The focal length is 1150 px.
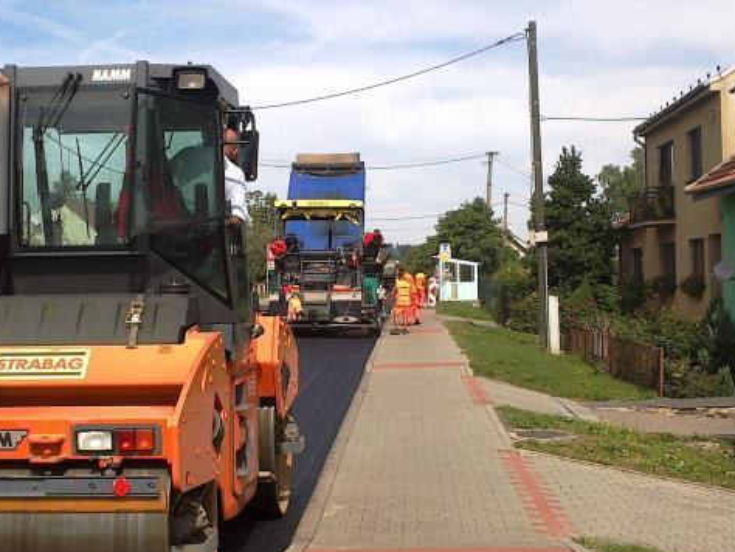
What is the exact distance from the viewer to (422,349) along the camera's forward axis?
24832 mm

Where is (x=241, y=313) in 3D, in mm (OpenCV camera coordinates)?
(-776, 233, 7006)

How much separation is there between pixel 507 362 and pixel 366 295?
6.53 m

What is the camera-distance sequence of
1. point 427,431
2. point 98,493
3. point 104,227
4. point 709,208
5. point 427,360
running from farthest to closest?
point 709,208, point 427,360, point 427,431, point 104,227, point 98,493

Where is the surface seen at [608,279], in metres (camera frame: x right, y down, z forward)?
(7.36, 0.12, 36.12)

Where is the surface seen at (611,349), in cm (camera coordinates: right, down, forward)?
(483, 147, 2341)

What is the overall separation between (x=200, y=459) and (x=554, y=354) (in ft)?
73.1

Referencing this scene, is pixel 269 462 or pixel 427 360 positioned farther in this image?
pixel 427 360

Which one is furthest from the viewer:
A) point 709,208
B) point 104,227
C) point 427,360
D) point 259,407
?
point 709,208

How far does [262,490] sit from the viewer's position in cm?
815

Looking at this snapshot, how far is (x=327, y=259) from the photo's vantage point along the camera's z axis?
28.4 meters

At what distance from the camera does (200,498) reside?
5334mm

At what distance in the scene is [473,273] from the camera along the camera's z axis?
66.4 metres

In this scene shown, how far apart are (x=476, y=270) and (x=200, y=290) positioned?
62395 mm

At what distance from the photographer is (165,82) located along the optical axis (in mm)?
6380

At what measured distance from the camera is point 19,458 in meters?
4.66

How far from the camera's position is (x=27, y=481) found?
185 inches

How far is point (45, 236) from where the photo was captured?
6.11 meters

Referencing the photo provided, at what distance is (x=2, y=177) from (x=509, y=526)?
14.1 feet

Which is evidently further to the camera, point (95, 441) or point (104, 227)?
point (104, 227)

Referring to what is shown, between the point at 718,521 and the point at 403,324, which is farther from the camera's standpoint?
the point at 403,324

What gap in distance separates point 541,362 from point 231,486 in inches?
751

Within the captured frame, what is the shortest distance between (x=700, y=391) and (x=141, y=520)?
16.4 metres
